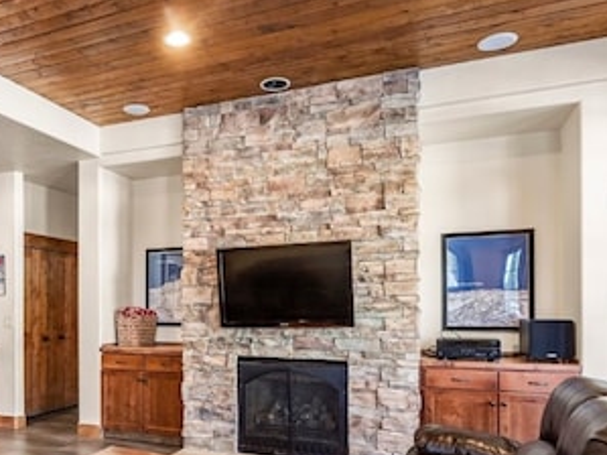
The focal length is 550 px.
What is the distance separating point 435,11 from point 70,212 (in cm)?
504

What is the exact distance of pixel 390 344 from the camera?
452 centimetres

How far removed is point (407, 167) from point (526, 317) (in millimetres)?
1627

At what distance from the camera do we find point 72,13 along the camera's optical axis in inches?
131

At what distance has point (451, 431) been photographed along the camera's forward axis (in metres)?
3.23

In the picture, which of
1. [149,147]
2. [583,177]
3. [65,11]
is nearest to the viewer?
[65,11]

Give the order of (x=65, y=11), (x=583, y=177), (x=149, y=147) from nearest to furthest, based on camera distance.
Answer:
(x=65, y=11) < (x=583, y=177) < (x=149, y=147)

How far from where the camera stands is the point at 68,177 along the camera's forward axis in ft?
20.1

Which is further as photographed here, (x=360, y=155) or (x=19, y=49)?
(x=360, y=155)

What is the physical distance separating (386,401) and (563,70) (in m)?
2.69

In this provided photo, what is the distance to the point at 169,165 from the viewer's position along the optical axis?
5.58 meters

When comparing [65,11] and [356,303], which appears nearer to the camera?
[65,11]

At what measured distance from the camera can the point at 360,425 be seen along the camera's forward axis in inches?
176

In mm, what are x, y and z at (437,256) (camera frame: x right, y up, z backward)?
(1133, -296, -5228)

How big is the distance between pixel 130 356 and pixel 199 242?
1327 mm

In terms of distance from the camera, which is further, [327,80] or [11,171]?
[11,171]

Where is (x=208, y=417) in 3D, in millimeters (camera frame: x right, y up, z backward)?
(-863, -1715, -4744)

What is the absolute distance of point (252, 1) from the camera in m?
3.41

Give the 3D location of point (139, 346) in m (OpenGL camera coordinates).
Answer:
(-1.65, -1.19, -5.23)

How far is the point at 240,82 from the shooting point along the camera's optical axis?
464cm

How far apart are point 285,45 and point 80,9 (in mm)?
1408

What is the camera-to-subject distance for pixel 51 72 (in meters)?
4.11

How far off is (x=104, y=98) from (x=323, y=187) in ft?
6.66
